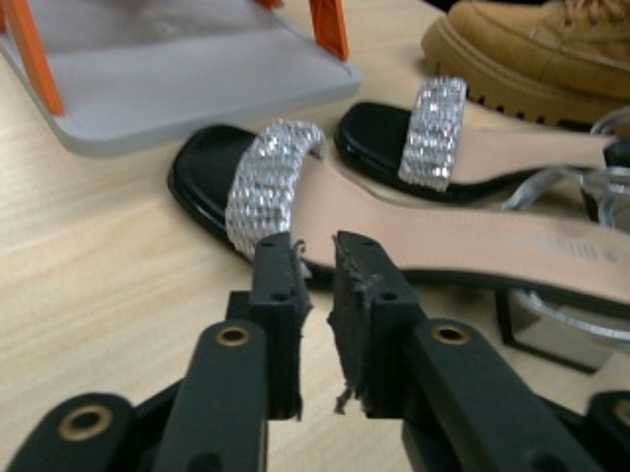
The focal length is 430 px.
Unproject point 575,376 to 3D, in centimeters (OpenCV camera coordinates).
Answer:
(12.4, 6.7, 21.4)

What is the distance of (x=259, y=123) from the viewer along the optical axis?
0.963ft

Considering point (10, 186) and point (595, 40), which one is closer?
point (10, 186)

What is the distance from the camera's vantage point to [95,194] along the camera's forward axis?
21.3cm

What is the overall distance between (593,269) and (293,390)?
0.560 ft

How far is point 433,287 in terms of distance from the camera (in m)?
0.231

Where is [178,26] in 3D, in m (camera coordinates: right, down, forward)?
(-0.114, -0.175, 0.349)

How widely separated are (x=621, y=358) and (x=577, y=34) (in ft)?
0.864

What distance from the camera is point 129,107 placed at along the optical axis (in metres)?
0.254

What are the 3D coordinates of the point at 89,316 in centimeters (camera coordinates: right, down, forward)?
(-9.1, 3.3, 16.6)

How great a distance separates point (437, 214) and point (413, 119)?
0.081m

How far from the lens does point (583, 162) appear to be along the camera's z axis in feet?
0.932

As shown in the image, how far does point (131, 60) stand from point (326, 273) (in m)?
0.218

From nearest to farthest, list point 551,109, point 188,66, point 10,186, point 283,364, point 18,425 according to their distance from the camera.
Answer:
1. point 283,364
2. point 18,425
3. point 10,186
4. point 188,66
5. point 551,109

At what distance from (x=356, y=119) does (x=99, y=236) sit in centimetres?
18.3

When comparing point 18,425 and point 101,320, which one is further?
point 101,320

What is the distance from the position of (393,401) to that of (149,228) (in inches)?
6.45

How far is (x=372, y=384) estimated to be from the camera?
3.01 inches

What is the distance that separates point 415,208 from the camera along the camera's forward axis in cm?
24.1

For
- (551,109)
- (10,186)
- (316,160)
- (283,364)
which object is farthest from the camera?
(551,109)

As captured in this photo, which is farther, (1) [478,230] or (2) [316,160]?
(2) [316,160]

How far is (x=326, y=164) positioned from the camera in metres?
0.264

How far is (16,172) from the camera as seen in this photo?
8.19 inches
